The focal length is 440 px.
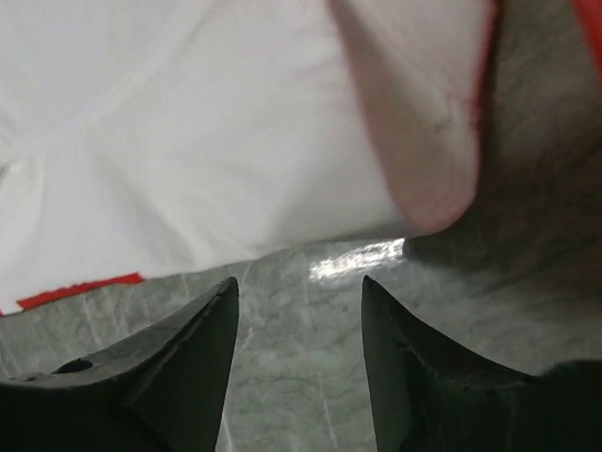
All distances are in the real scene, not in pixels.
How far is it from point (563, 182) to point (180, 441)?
123 millimetres

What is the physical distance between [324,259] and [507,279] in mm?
70

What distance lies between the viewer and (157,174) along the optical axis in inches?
8.24

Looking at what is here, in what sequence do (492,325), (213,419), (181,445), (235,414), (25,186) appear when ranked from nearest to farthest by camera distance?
(181,445), (213,419), (492,325), (235,414), (25,186)

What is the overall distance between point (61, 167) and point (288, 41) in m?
0.174

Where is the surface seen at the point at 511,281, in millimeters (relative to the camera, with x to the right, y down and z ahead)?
(71, 19, 143)

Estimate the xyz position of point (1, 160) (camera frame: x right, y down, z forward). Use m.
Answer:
(-0.187, -0.041, 0.275)

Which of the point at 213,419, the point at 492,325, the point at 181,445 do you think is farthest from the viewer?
the point at 492,325

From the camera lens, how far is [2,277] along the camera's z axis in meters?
0.319

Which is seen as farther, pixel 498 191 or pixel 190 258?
pixel 190 258

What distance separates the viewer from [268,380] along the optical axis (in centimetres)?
22.6

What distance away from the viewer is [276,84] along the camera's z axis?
15.0 centimetres

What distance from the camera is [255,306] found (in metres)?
0.210

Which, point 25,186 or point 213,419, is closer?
point 213,419

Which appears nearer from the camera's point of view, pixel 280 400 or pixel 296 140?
pixel 296 140

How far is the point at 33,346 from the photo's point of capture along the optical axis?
1.193 ft

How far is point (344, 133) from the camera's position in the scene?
0.145m

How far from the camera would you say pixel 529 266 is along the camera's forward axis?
0.453 feet

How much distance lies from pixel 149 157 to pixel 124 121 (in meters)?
0.021

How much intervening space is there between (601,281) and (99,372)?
138 millimetres

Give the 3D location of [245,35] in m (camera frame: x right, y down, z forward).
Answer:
(-0.018, -0.063, 0.145)

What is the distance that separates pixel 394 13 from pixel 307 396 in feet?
0.570

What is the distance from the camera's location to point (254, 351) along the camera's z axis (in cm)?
22.3
